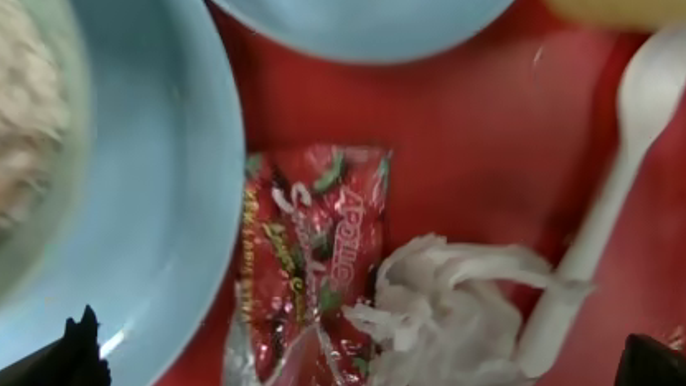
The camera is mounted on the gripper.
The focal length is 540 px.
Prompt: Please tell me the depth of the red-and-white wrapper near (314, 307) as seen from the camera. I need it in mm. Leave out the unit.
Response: 185

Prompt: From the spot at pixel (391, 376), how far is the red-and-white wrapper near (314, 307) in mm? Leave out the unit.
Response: 42

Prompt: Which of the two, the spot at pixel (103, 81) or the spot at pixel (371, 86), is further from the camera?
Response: spot at pixel (371, 86)

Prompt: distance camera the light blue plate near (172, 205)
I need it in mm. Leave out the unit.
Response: 172

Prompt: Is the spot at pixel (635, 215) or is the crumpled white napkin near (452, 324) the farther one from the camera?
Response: spot at pixel (635, 215)

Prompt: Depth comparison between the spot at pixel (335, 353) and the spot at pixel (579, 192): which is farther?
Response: spot at pixel (579, 192)

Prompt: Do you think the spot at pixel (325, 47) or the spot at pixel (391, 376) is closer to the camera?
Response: spot at pixel (325, 47)

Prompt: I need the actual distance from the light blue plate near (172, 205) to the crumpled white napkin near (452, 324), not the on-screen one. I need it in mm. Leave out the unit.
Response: 109

